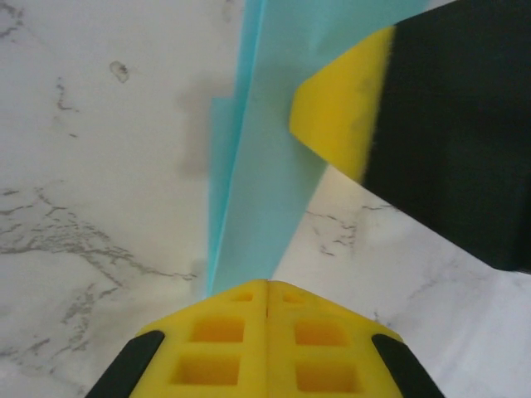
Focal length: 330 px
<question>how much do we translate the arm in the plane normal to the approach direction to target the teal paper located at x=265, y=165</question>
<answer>0.1 cm left and 3.0 cm up.</answer>
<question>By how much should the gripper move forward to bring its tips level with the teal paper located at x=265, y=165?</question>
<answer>Approx. 2.8 cm.</answer>
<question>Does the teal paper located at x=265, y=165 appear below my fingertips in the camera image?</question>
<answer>No.</answer>
